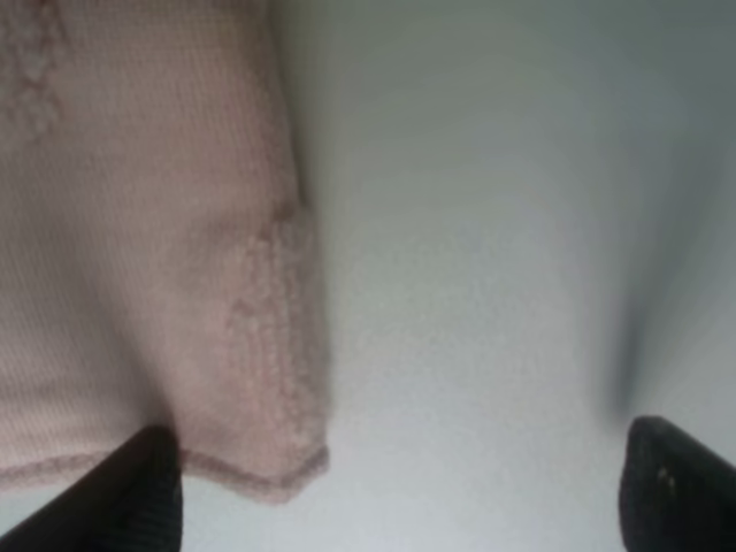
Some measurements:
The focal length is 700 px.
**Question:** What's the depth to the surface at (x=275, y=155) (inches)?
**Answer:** roughly 4.1 inches

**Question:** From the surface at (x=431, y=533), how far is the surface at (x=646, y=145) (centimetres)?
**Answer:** roughly 8.4 centimetres

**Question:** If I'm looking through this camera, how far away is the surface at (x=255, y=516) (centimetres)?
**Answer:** roughly 13.9 centimetres

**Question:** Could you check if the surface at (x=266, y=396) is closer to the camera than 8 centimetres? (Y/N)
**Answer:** N

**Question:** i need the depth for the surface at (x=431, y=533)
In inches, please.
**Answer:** roughly 5.5 inches

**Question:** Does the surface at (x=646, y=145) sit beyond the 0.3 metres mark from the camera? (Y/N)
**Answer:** N

